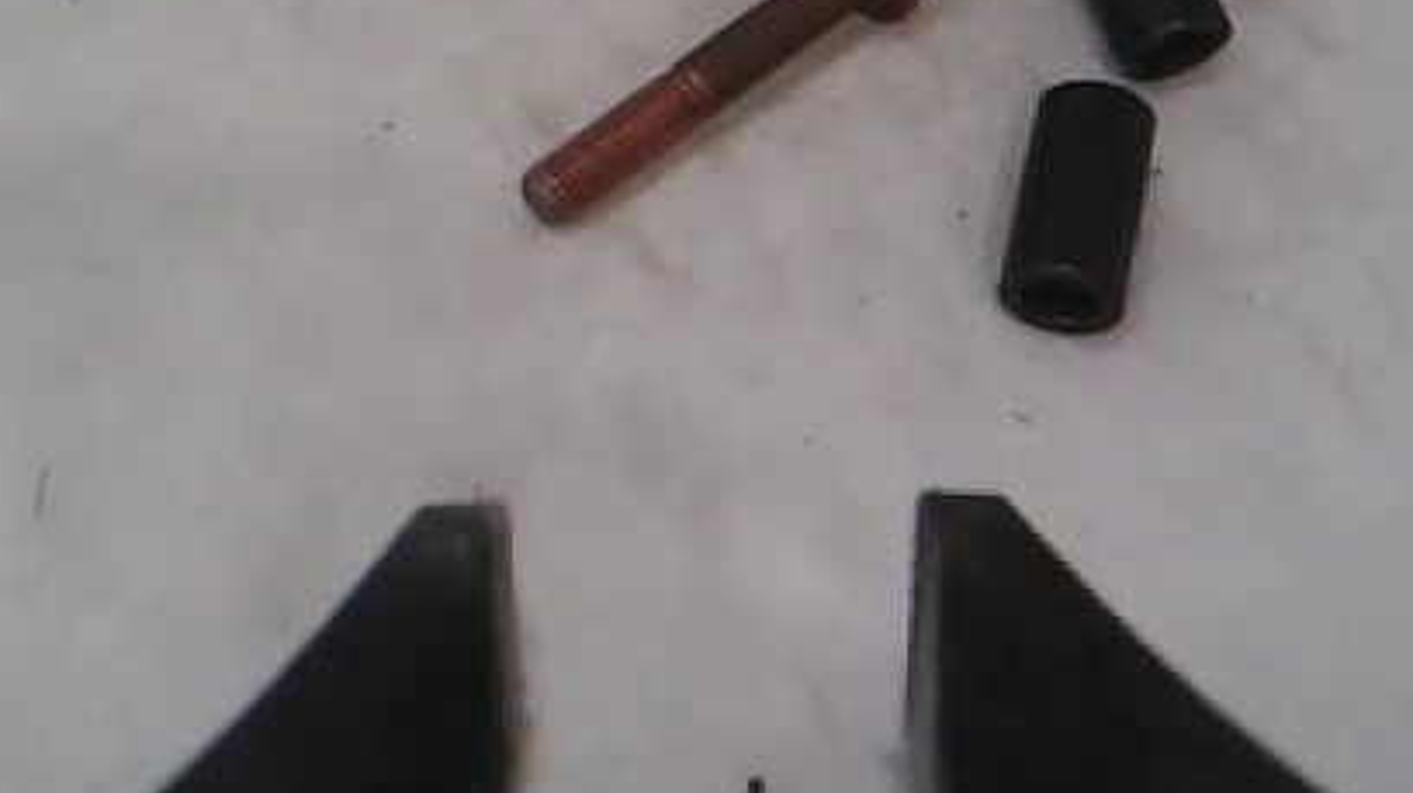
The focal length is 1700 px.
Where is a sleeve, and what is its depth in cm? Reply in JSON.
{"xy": [1078, 199], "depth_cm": 25.5}
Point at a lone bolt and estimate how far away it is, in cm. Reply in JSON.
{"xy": [729, 53], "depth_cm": 26.0}
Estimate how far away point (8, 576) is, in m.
0.210
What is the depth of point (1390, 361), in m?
0.266
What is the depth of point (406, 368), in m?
0.234
